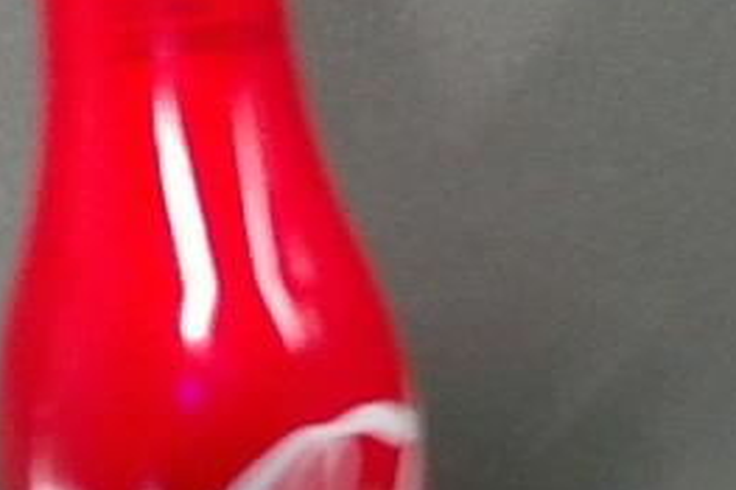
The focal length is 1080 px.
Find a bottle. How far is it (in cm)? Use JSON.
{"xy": [208, 407], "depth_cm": 10.4}
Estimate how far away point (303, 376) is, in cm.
10.7
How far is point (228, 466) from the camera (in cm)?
10.4
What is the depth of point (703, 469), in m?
0.169
